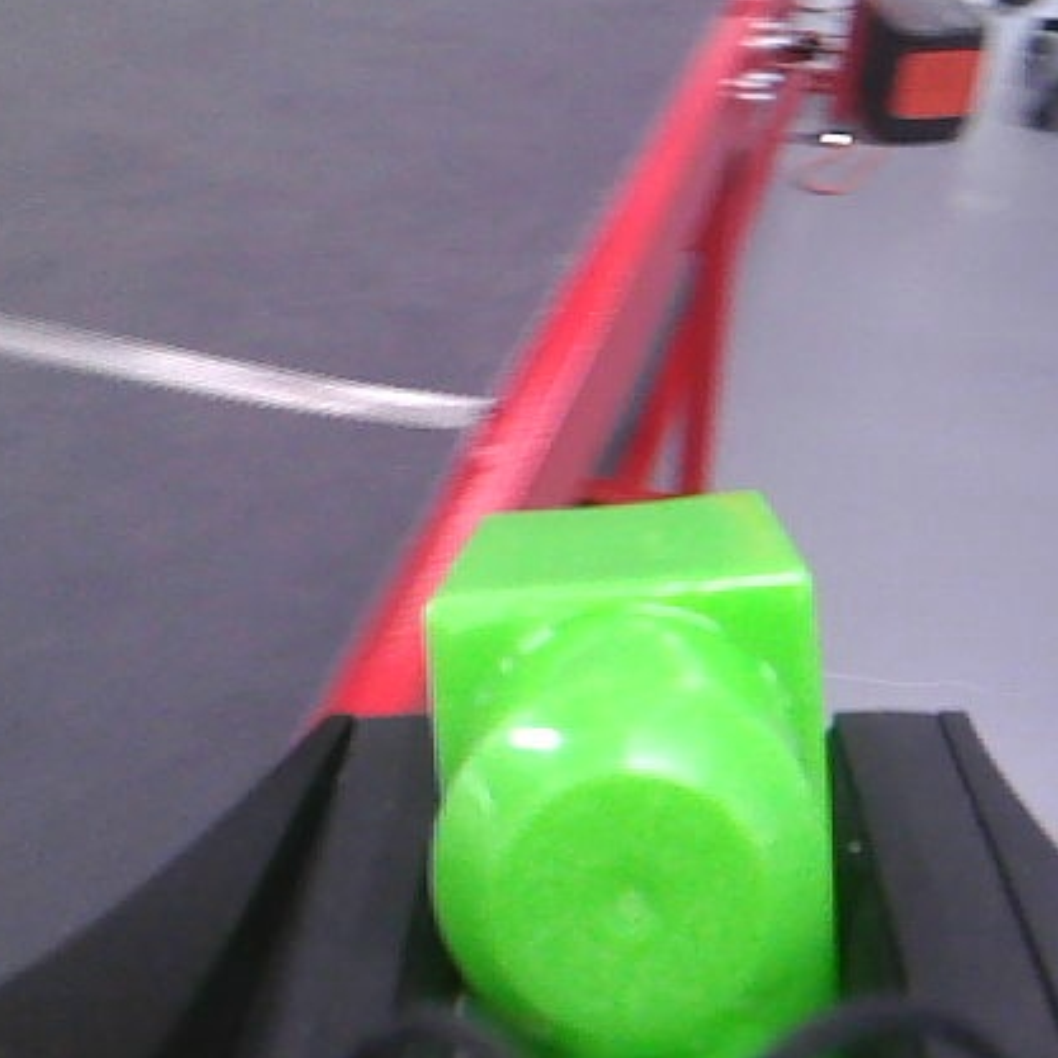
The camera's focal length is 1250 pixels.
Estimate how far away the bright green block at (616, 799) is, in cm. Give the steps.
Physical size ≈ 3.0 cm
Edge pixels: (437, 805), (830, 794)
Size in the image = √((830 − 437)² + (805 − 794)²) = 393 px
Distance from the camera = focal length × physical size / size in the image = 1250 × 3.0 / 393 = 9.5 cm
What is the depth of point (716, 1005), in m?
0.091
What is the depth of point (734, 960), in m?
0.091
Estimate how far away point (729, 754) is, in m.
0.092
